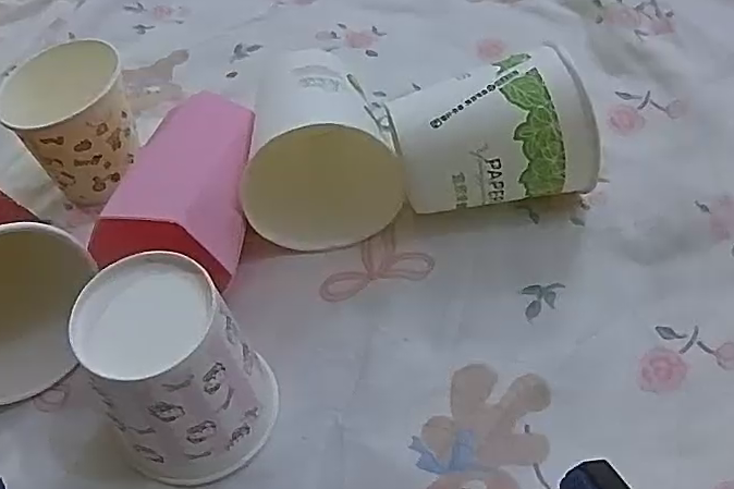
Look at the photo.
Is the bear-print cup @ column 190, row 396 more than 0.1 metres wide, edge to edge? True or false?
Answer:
False.
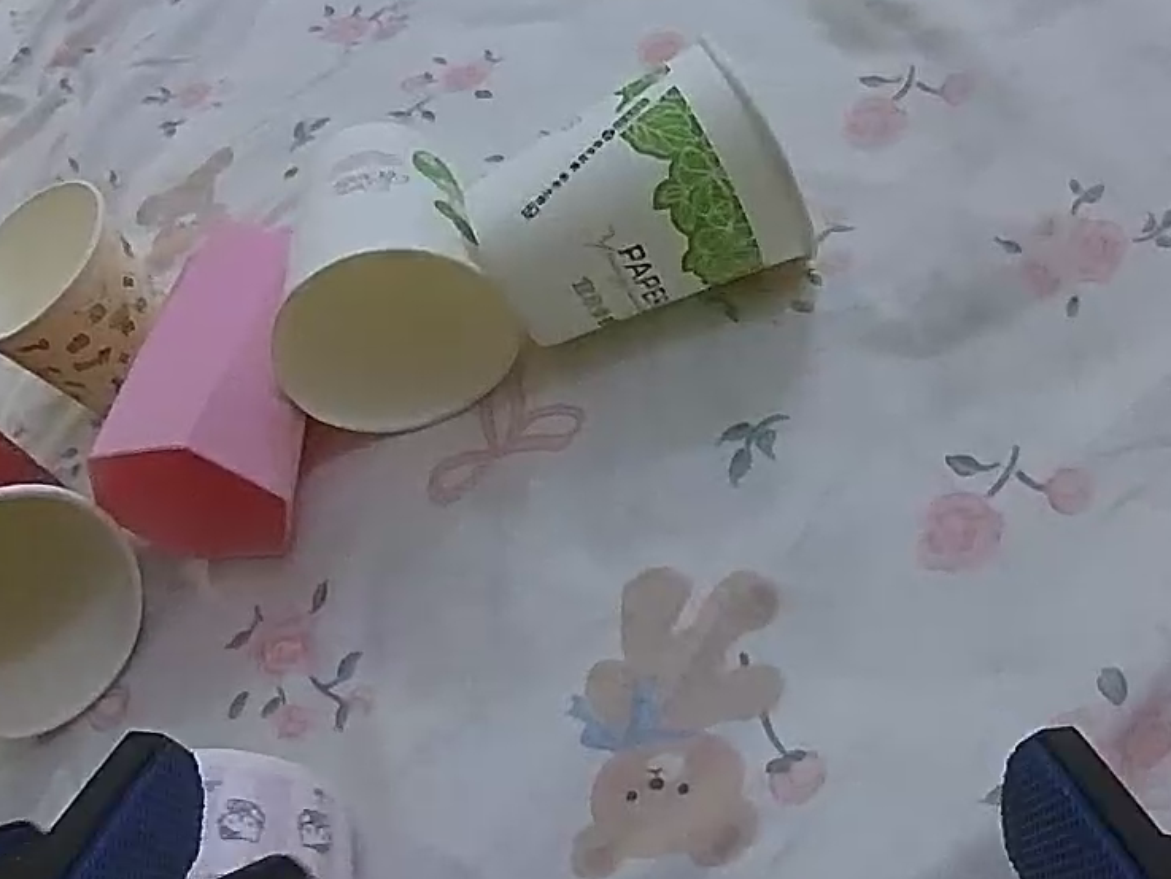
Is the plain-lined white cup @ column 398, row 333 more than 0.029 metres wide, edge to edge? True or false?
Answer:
True.
